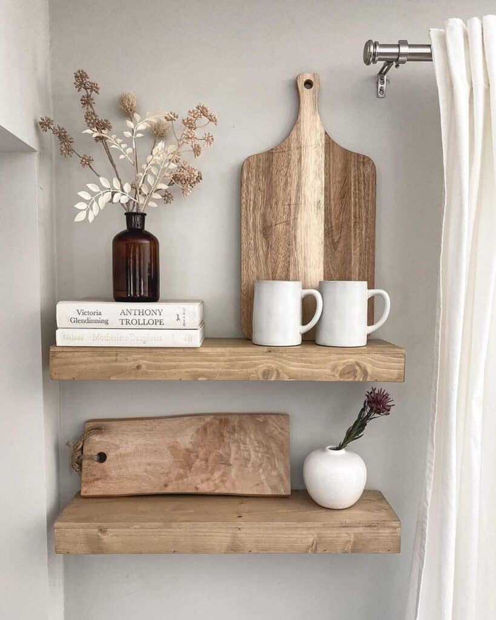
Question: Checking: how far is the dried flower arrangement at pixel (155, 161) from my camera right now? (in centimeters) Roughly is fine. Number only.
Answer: 132

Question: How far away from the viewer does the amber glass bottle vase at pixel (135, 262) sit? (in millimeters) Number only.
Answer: 1291

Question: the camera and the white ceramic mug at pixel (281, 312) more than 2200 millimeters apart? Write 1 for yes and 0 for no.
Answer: 0

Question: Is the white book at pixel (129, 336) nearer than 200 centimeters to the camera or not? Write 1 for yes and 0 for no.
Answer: 1

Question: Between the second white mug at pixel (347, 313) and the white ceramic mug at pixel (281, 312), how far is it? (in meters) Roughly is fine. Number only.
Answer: 0.11

